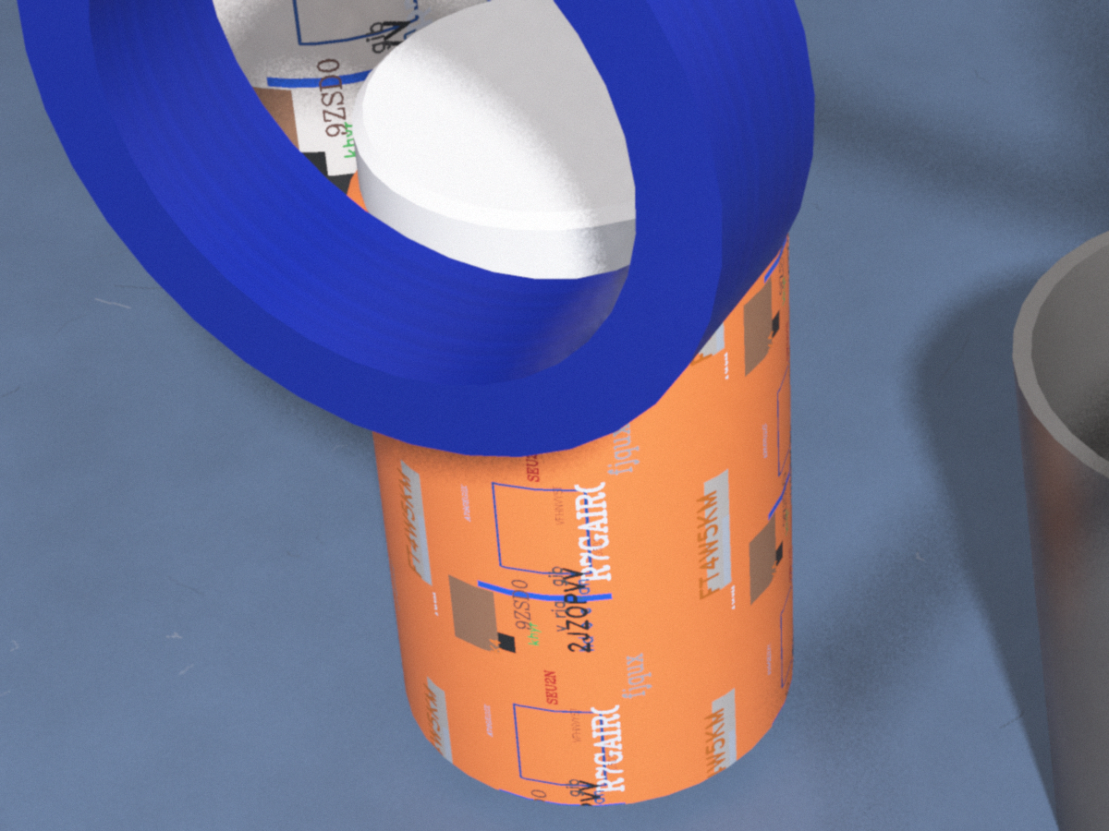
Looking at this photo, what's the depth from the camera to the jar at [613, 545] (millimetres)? 516 mm
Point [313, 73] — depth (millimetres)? 641 mm
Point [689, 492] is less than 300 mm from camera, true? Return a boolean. False
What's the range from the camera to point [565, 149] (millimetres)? 490 mm
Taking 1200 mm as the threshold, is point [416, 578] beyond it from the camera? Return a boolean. False
